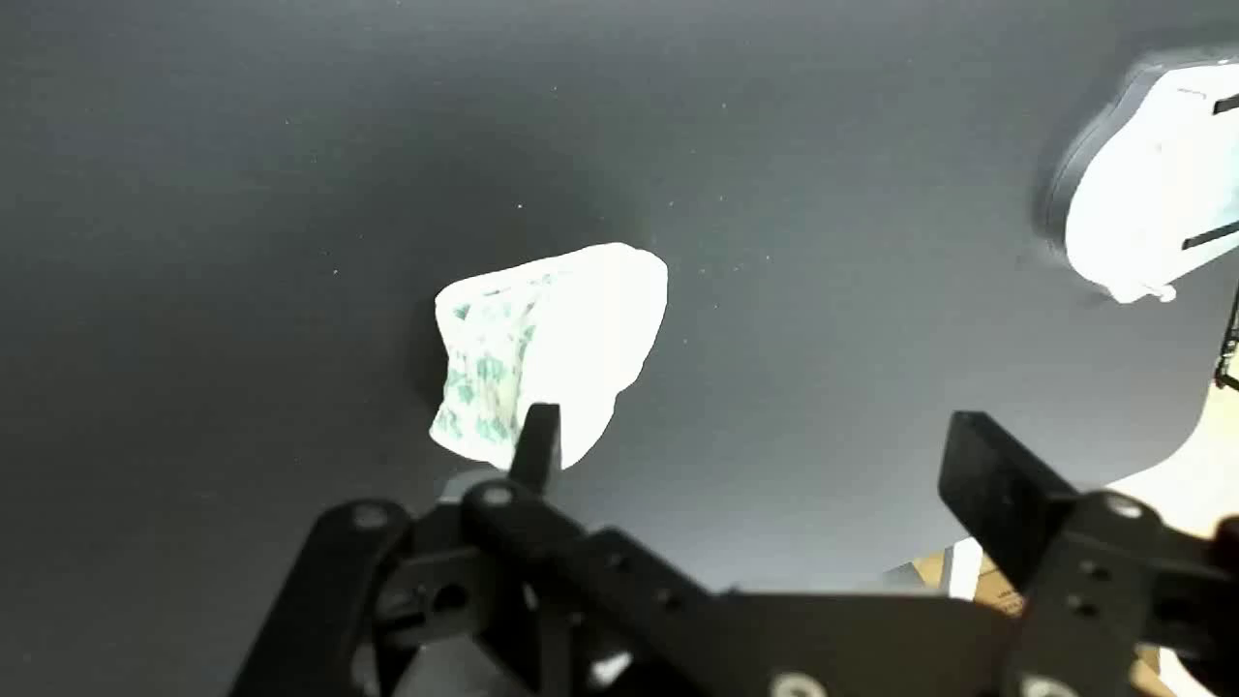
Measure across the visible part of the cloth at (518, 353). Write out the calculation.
Physical size: about 13.6 cm
Edge pixels: (446, 351), (644, 359)
Size in pixels = sqrt((644 - 446)^2 + (359 - 351)^2) = 198 px
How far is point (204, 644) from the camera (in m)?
0.558
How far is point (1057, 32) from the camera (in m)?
0.488
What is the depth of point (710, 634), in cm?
7.7
